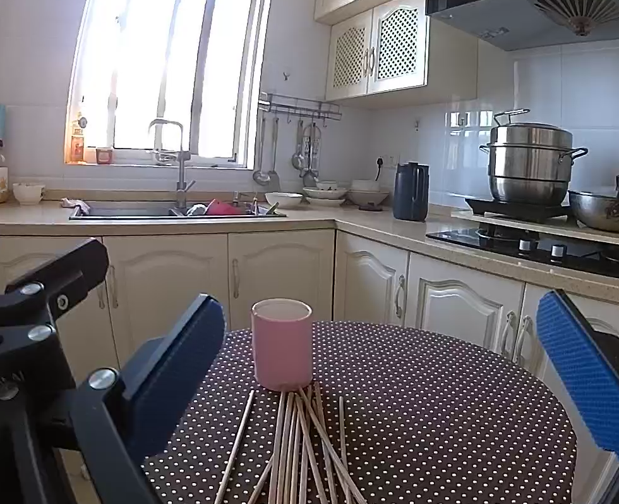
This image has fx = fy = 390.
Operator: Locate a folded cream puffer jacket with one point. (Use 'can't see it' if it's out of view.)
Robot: can't see it
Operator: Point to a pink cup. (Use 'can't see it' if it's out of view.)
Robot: (282, 344)
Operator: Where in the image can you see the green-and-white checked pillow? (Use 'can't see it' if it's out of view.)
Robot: can't see it
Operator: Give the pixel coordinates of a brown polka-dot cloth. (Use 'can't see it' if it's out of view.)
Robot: (443, 427)
